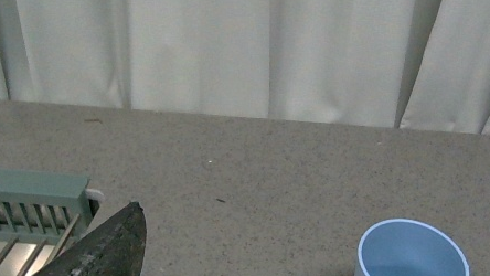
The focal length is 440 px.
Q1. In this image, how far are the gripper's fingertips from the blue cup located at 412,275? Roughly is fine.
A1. 12 inches

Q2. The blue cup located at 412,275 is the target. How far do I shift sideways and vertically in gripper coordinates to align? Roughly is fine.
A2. 4 inches right and 8 inches down

